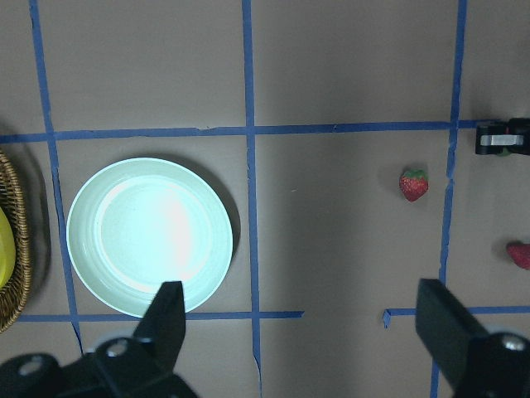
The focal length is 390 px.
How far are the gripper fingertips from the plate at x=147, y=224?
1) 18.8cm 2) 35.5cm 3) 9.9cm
2
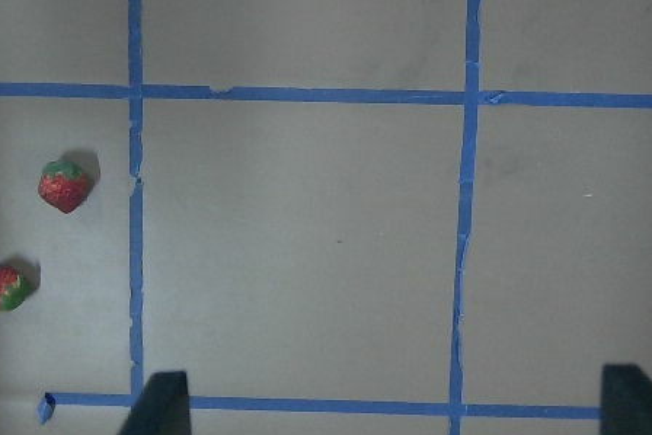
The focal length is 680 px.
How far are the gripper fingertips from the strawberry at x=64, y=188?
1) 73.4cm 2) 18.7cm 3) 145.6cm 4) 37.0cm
4
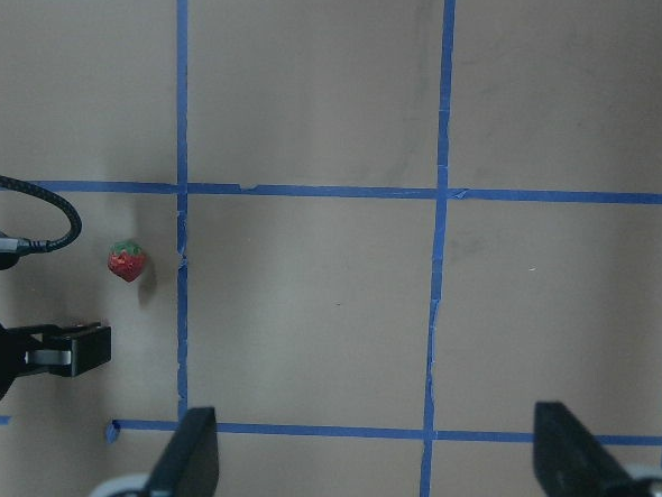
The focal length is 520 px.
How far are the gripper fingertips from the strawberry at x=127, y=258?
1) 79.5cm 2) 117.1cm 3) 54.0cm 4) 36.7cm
4
